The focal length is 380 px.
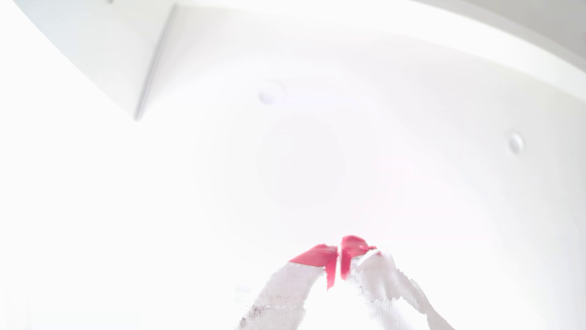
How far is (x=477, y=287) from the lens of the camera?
0.813 feet

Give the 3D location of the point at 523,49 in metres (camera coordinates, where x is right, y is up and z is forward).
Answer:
(0.188, 0.108, 0.260)

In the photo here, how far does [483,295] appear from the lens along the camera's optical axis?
0.810 ft

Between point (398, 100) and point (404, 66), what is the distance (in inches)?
1.20

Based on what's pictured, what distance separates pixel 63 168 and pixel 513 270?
375 millimetres

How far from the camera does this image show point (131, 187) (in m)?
0.252

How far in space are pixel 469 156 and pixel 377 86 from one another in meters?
0.088

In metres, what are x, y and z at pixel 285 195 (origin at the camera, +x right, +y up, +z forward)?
(-0.015, -0.015, 0.254)

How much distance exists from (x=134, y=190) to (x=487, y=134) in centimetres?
27.4

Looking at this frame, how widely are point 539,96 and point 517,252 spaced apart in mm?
144

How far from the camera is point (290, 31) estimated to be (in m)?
0.275

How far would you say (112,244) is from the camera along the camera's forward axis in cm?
24.5

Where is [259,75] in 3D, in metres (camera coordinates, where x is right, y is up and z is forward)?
(-0.035, 0.070, 0.266)

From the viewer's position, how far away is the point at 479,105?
27.2 centimetres

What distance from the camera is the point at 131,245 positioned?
9.70 inches

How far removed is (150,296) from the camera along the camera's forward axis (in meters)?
0.243

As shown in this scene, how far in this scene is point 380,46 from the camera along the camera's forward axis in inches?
10.85

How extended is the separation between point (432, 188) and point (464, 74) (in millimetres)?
101
